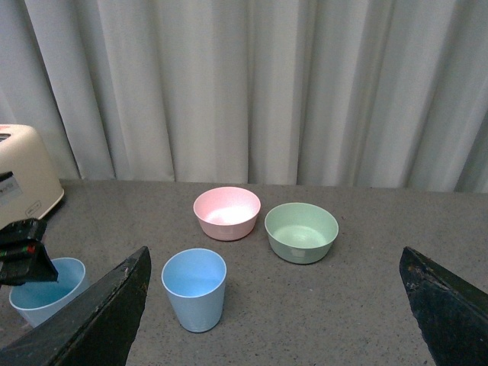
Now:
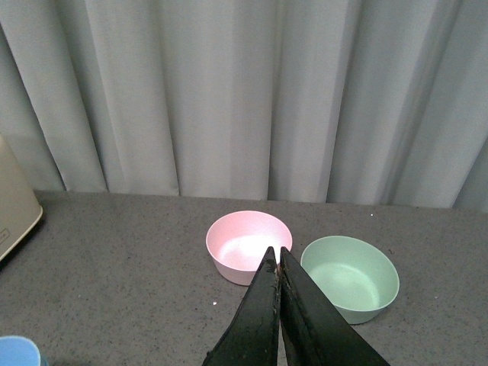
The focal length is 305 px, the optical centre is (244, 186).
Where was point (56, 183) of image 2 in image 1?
[73, 172]
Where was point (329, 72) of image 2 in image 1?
[289, 77]
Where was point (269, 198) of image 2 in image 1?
[249, 182]
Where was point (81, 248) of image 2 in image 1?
[96, 218]
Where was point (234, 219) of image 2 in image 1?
[216, 192]
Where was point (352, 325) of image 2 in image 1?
[304, 265]
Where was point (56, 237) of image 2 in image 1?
[75, 211]
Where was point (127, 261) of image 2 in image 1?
[132, 226]
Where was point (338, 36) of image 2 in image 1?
[293, 49]
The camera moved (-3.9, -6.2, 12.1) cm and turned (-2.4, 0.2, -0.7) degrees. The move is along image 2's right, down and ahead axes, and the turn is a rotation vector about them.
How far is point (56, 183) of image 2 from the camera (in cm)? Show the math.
Match in image 1: (73, 172)
Lens distortion: small
Corrected for the turn = (73, 172) rotated by (2.4, -0.2, 0.7) degrees = (71, 157)
Parallax in y = 157 - 183 = -26 px
Pixels from centre = 157 - 186 = -29 px
Depth = (focal length * move down - pixels from centre * move ahead) / parallax = (305 * (-6.2) - (-29) * 12.1) / (-26) = (-1891 - (-350.9)) / (-26) = -1540.1 / (-26) = 59.2 cm
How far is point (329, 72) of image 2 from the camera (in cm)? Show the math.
Match in image 1: (289, 77)
Lens distortion: small
Corrected for the turn = (289, 77) rotated by (2.4, -0.2, 0.7) degrees = (290, 63)
Parallax in x = 290 - 329 = -39 px
Pixels from centre = 290 - 244 = 46 px
Depth = (focal length * move right - pixels from centre * move ahead) / parallax = (305 * (-3.9) - 46 * 12.1) / (-39) = (-1189.5 - 556.6) / (-39) = -1746.1 / (-39) = 44.8 cm
